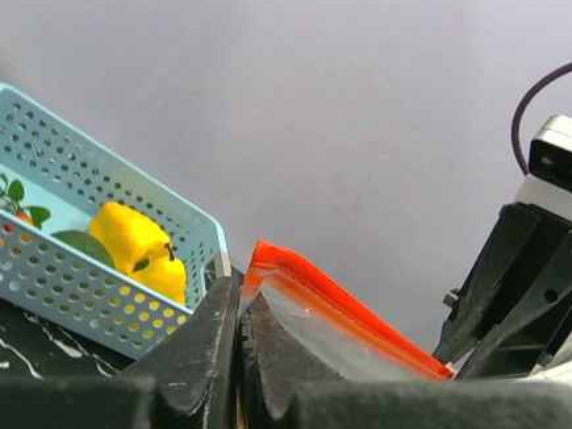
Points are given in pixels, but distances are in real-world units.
the spot at pixel (297, 108) / the spot at pixel (417, 204) distance: 23cm
estimated depth of the spot at pixel (459, 420): 3cm
farther from lens, the spot at pixel (335, 13) or the spot at pixel (96, 253): the spot at pixel (335, 13)
straight-line distance the spot at pixel (335, 13) to the spot at pixel (104, 124): 37cm
direct distance the spot at pixel (124, 83)–the spot at pixel (459, 420): 78cm
the spot at pixel (124, 83) camera range: 75cm
